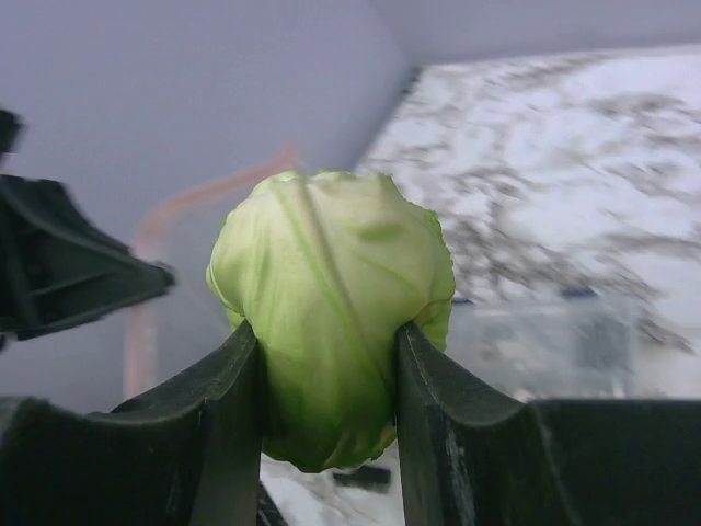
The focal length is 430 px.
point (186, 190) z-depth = 665 mm
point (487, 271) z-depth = 502 mm
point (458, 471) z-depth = 61 mm
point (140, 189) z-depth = 627 mm
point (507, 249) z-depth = 500 mm
